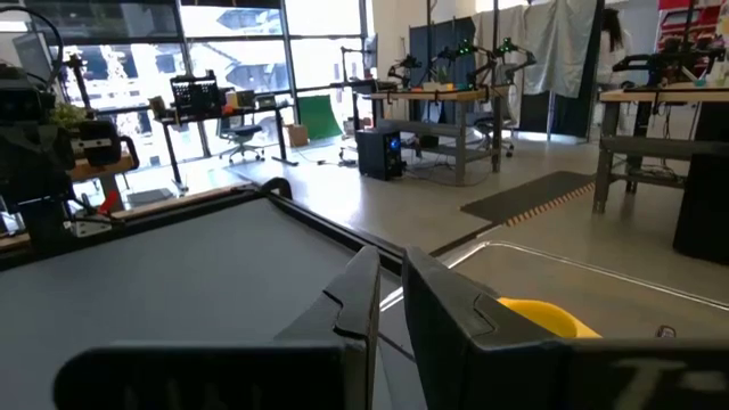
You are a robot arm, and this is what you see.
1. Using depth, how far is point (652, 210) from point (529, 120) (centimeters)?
Somewhere around 228 centimeters.
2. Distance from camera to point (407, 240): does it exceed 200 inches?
no
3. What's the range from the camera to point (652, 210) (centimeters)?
The camera is 244 centimeters from point (652, 210).
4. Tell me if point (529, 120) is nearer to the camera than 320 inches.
yes
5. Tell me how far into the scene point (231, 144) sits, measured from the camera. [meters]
Roughly 4.30 meters.
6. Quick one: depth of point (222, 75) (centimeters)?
The camera is 433 centimeters from point (222, 75).
